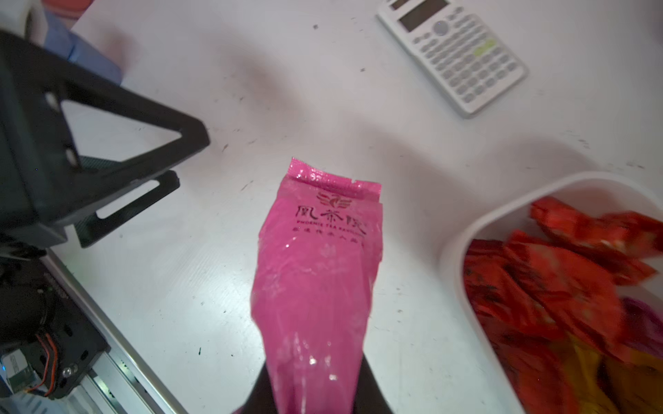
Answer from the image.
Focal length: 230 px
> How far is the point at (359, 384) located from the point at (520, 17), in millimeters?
Roughly 412 mm.
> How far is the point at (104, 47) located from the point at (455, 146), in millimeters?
Roughly 498 mm.
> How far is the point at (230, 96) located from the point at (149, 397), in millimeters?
Roughly 340 mm.
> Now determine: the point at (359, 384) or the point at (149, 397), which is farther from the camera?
The point at (149, 397) sits farther back.
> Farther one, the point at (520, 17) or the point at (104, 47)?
My answer is the point at (104, 47).
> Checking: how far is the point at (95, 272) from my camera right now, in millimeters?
Roughly 284 mm.
